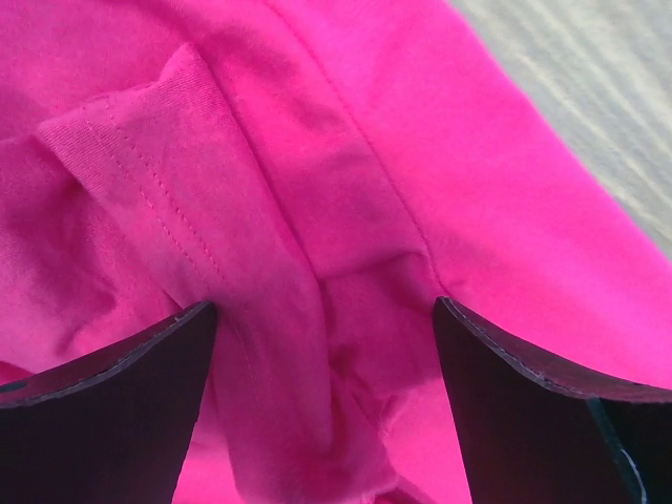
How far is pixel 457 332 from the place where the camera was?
122 mm

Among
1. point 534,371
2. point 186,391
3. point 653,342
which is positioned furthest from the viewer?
point 653,342

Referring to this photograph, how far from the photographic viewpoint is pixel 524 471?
7.8cm

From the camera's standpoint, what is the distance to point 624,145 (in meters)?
0.154

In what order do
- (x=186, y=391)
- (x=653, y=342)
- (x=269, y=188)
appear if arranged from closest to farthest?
1. (x=186, y=391)
2. (x=269, y=188)
3. (x=653, y=342)

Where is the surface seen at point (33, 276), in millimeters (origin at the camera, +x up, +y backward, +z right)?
(-7, -130, -97)

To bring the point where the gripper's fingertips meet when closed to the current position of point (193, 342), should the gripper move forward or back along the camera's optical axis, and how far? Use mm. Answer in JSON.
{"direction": "back", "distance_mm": 23}

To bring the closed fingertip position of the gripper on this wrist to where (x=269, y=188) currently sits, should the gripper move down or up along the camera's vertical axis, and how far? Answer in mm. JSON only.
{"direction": "up", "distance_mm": 42}

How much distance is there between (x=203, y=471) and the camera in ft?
0.530

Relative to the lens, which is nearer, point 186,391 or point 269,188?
point 186,391

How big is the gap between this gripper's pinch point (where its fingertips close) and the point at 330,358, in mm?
20

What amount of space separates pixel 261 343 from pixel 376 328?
0.042 m

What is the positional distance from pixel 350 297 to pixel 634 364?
12.9 centimetres

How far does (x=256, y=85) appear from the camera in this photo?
5.22 inches

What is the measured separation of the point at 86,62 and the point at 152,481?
12.2cm

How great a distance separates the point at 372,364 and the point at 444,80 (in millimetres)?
104

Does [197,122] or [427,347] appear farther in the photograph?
[427,347]

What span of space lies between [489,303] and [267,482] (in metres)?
0.106

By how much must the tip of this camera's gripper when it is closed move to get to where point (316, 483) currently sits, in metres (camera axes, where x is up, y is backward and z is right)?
(-0.064, -0.002, -0.003)

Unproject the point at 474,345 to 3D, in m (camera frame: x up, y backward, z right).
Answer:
(-0.023, -0.107, 0.035)

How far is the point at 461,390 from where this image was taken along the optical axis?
11.8 cm

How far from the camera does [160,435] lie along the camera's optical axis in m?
0.103

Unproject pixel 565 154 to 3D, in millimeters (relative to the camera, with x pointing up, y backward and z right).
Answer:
(37, -151, 83)

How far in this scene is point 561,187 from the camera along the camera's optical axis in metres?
0.153

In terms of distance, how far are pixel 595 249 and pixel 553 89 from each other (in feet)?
0.206

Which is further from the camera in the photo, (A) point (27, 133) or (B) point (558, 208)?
(B) point (558, 208)

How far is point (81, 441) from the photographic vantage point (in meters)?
0.072
